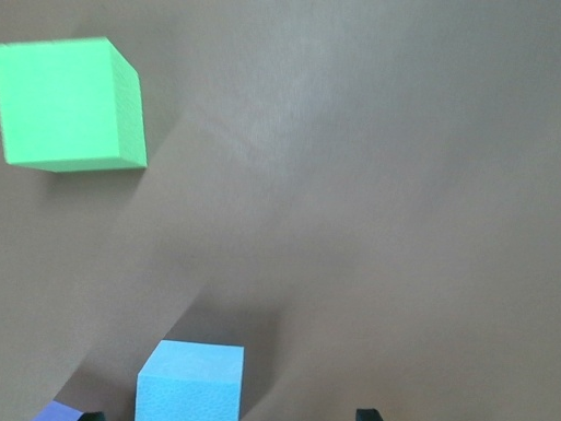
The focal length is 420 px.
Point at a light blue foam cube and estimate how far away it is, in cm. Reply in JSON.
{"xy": [189, 382], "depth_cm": 24.1}
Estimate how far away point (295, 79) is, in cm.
27.5
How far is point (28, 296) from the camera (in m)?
0.294
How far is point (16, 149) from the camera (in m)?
0.222
